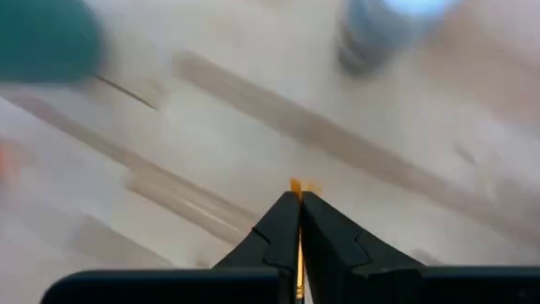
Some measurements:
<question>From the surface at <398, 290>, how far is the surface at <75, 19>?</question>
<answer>9.6 inches</answer>
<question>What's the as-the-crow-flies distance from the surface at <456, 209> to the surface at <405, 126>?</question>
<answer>2.3 inches</answer>
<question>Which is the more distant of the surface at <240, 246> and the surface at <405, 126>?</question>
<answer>The surface at <405, 126></answer>
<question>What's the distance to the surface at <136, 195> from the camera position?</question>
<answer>8.2 inches</answer>
